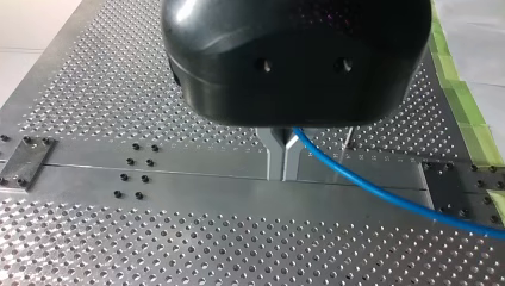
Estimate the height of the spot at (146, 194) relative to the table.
0 millimetres
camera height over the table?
436 millimetres
